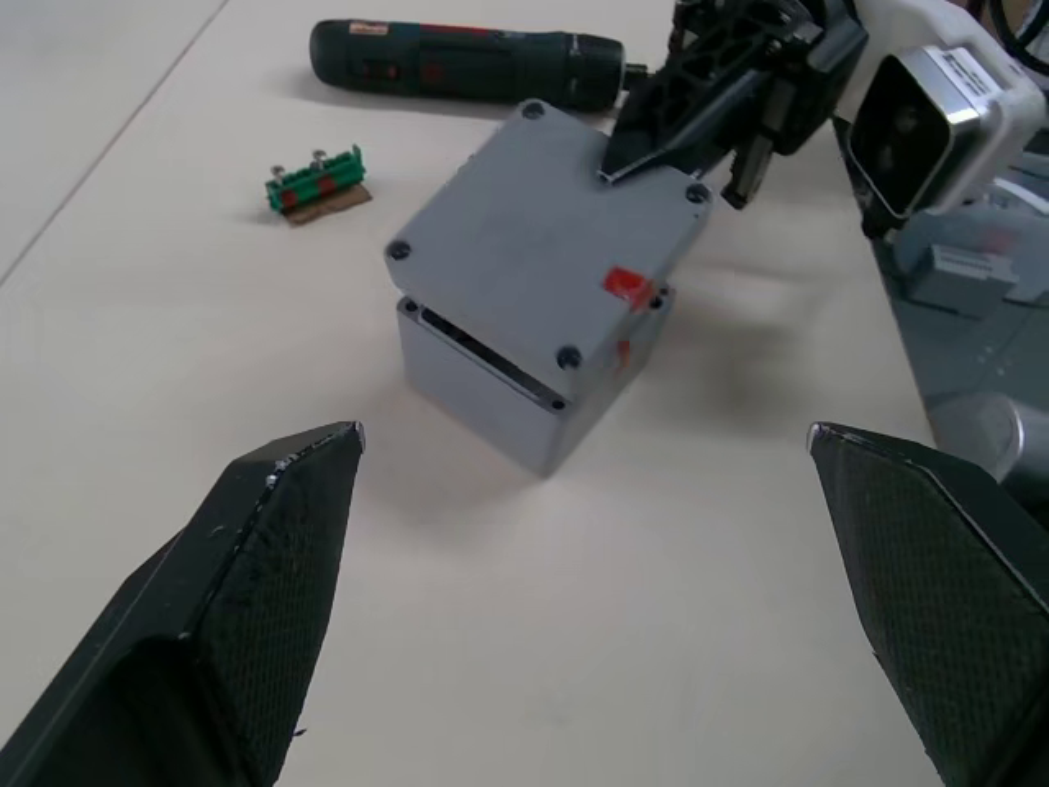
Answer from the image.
The real width of the lid at (549,246) is roughly 7 centimetres.
The Euclidean distance from the lid at (549,246) to the box at (510,386) measures 4 centimetres.
